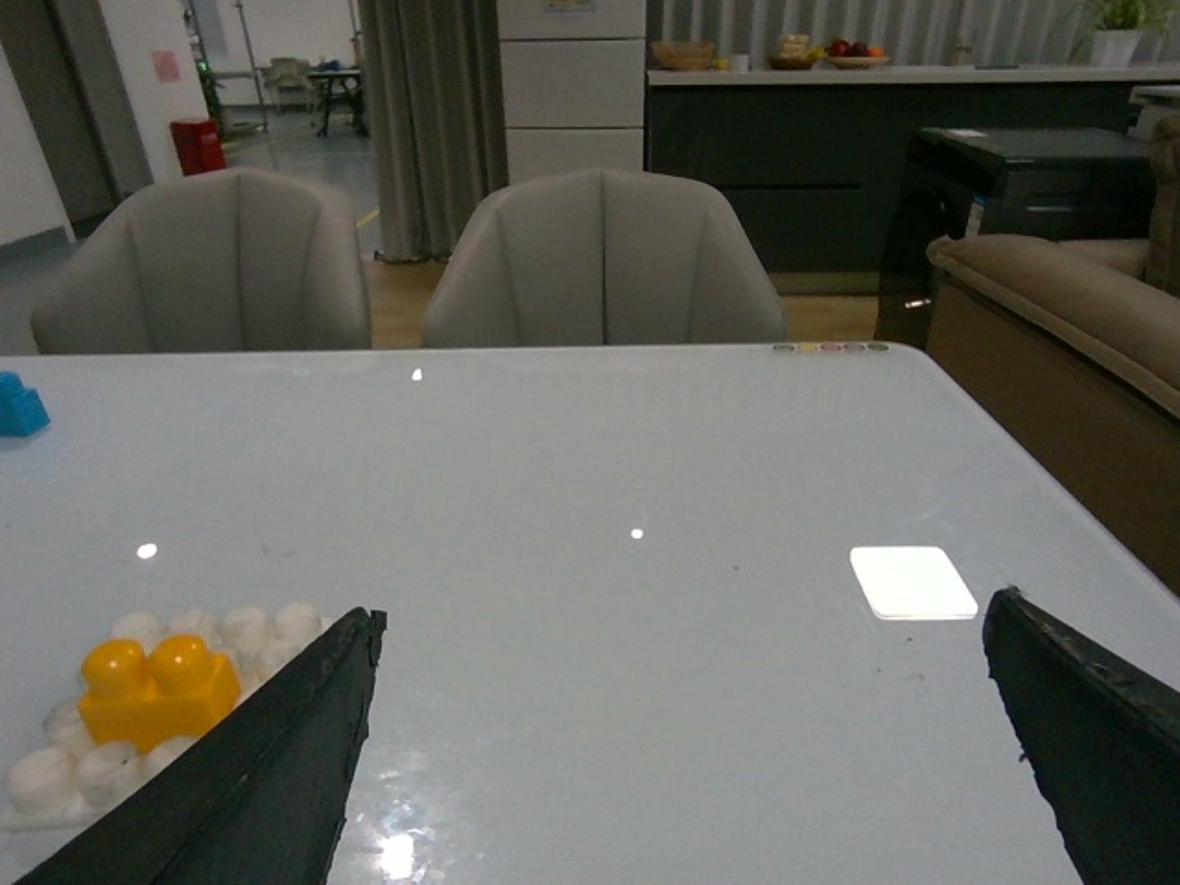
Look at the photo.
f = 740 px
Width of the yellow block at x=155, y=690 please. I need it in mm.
Roughly 47 mm.
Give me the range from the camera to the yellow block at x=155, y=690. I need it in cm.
It's 36.5 cm away.
